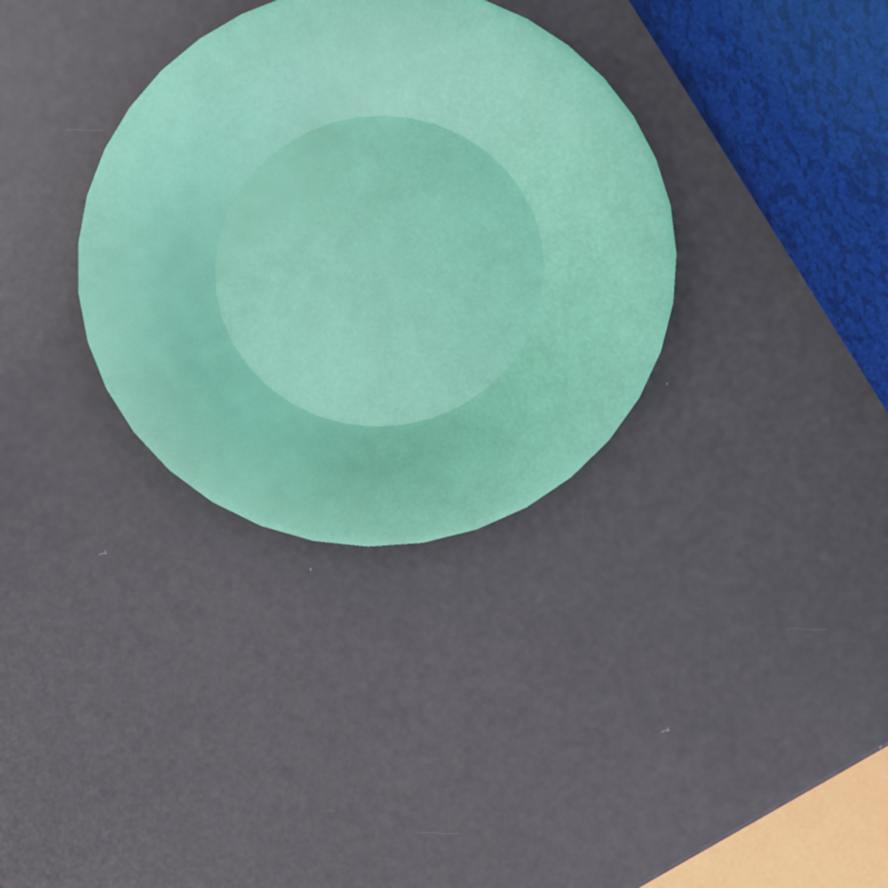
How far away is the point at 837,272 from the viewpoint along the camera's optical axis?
16.87 inches

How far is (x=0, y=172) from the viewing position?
46.5 cm

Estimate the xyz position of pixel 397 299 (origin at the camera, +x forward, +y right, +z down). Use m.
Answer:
(0.450, -0.018, -0.057)

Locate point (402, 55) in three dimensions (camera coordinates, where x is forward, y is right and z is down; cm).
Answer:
(46.3, -1.7, -15.7)

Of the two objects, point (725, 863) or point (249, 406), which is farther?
point (725, 863)

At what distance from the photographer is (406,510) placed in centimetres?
41.8

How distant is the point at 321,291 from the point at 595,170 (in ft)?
0.385

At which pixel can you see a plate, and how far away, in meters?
[376,266], 0.453 meters

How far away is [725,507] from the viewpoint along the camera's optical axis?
1.433 ft

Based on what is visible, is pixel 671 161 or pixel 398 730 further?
pixel 671 161

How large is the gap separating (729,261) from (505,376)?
0.337 feet

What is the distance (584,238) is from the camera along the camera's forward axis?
17.69 inches

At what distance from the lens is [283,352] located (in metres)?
0.445

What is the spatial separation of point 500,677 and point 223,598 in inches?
4.22

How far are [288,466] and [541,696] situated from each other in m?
0.126

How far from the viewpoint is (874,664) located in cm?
42.4

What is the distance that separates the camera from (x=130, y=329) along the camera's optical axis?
0.433 meters

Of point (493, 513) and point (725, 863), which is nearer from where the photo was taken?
point (493, 513)
